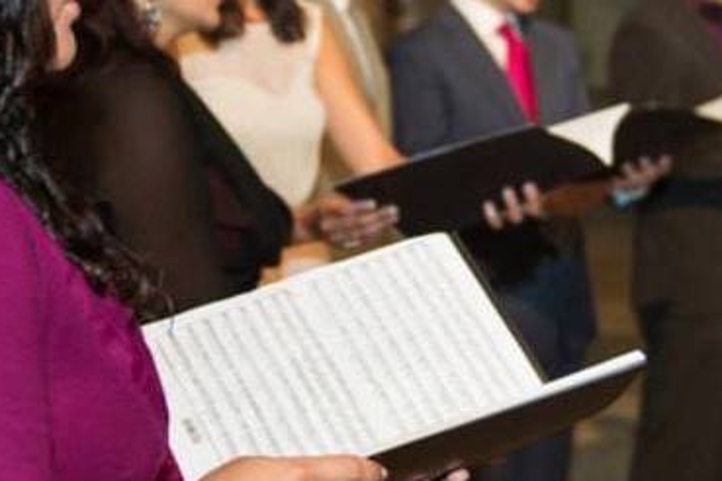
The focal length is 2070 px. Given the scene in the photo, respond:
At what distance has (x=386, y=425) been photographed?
5.55ft

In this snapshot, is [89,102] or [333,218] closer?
[89,102]

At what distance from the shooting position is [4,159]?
141 cm

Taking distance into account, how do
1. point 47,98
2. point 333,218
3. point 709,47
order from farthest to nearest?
point 709,47 → point 333,218 → point 47,98

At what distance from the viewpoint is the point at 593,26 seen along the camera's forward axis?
1539cm

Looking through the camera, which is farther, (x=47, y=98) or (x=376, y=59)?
(x=376, y=59)

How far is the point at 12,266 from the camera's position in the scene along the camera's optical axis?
130 centimetres

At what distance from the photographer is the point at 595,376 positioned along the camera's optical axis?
166cm

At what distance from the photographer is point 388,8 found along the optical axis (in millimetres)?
8521

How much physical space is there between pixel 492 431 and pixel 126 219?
98cm

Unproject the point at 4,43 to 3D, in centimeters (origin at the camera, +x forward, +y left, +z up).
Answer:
(139, 24, 13)

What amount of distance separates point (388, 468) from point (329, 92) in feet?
7.03

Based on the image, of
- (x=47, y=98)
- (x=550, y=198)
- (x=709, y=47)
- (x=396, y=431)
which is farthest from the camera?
(x=709, y=47)

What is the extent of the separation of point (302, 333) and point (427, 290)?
0.12 metres

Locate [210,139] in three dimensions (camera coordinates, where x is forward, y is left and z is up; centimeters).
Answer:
(281, 20, 14)

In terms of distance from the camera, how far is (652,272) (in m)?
4.65

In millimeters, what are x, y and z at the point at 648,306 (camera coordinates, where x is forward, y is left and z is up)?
(4645, -644, -147)

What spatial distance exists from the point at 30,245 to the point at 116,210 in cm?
120

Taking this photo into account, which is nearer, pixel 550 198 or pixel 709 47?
pixel 550 198

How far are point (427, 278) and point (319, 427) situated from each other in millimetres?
212

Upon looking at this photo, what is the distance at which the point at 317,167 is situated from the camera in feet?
12.2

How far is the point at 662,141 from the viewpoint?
12.7 ft

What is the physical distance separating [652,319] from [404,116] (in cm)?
79
